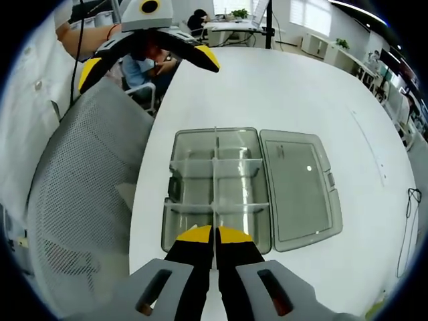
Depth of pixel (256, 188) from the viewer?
18.0 cm

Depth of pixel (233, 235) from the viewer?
9.2 cm

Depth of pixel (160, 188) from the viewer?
20.6 cm

